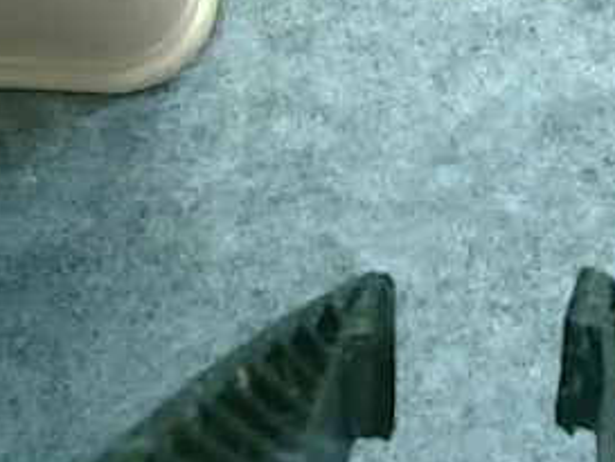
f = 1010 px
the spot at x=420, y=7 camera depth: 20.0 centimeters
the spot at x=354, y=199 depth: 18.7 centimeters
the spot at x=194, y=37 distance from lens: 19.7 centimeters
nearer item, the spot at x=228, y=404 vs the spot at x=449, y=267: the spot at x=228, y=404
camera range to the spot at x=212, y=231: 18.8 centimeters
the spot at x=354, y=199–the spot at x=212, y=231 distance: 2.6 centimeters
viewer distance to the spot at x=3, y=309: 18.6 centimeters
